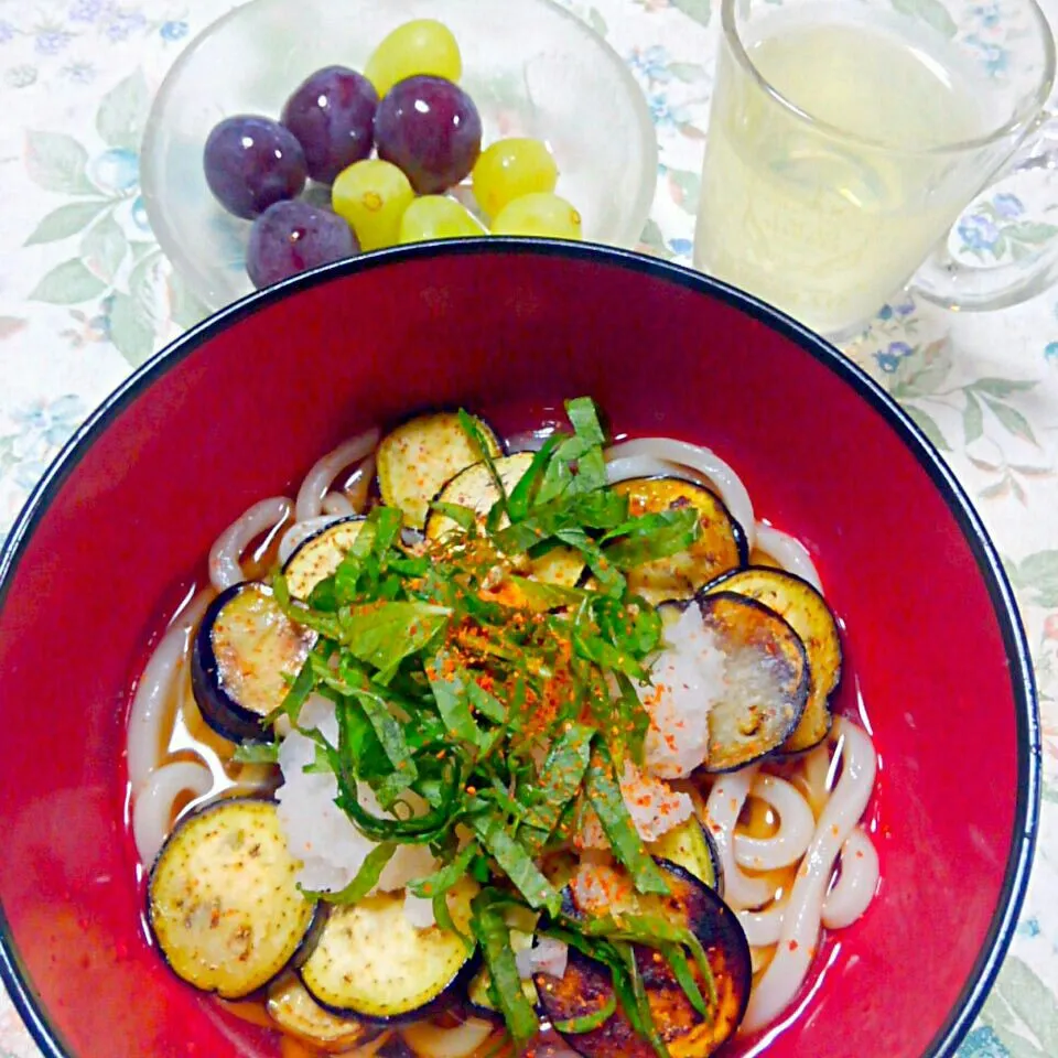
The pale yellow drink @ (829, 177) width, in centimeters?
around 6.1 cm

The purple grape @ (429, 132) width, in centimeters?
around 2.6 cm

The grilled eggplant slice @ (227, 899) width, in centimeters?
around 3.9 cm

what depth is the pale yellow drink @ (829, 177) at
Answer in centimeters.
around 35.0 cm

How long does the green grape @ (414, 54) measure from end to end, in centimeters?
around 2.4 cm

